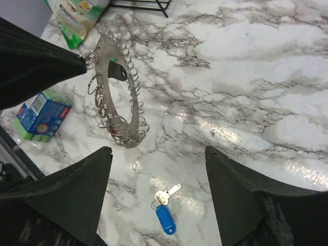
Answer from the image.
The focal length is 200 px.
When you look at this photo, can you tell me which of the two, the spot at x=242, y=82 or the spot at x=243, y=231, is positioned farther away from the camera that took it? The spot at x=242, y=82
Depth reading at the spot at x=271, y=165? 28.6 cm
Which has more distance from the camera: the spot at x=158, y=127 or the spot at x=267, y=140? The spot at x=158, y=127
